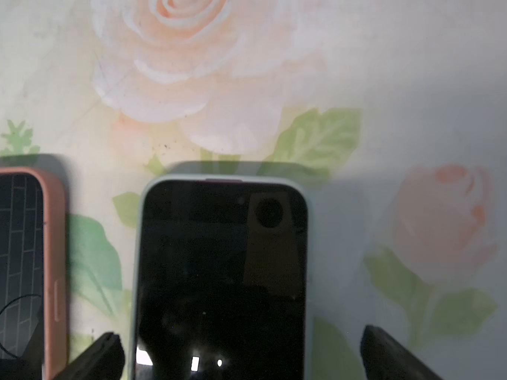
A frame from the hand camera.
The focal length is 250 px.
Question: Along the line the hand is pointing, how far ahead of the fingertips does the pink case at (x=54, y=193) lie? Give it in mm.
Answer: about 40 millimeters

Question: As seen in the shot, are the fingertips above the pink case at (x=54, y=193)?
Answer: no

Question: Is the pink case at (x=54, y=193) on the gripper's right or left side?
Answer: left

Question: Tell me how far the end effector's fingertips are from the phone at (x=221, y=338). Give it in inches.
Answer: about 0.3 inches

